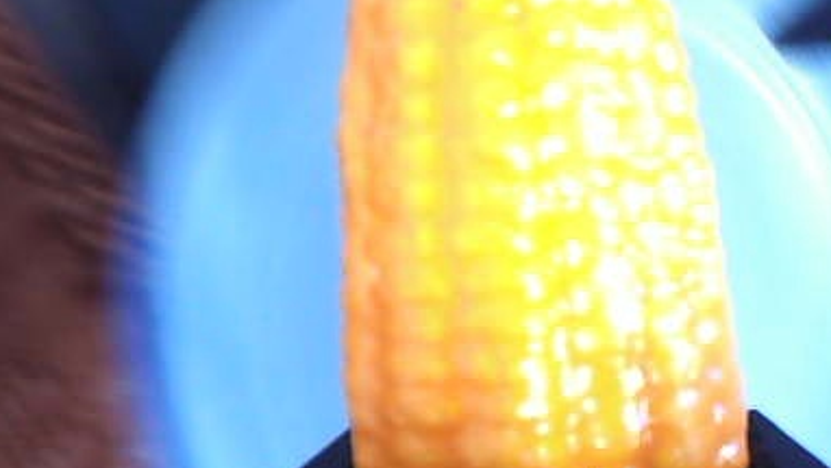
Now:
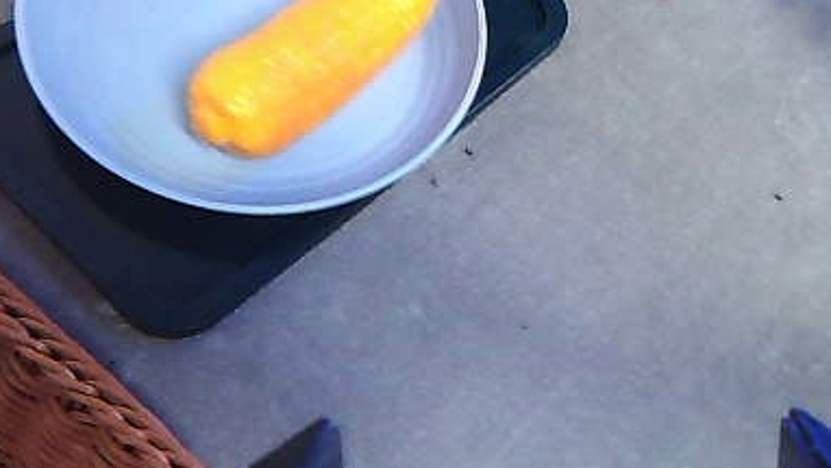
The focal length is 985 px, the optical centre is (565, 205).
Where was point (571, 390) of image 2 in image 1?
hidden
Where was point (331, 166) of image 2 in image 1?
hidden
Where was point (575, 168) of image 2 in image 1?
hidden
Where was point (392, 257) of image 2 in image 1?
hidden
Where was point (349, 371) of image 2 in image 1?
hidden
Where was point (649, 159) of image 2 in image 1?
out of view
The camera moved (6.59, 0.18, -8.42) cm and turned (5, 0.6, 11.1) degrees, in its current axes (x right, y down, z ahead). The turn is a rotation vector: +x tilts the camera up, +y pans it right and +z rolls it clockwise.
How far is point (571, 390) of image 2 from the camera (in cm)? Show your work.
Same point in image 1: hidden, so can't triangulate
Depth ~ 45.2 cm
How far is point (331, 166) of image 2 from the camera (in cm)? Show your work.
Same point in image 1: hidden, so can't triangulate
Depth ~ 46.0 cm
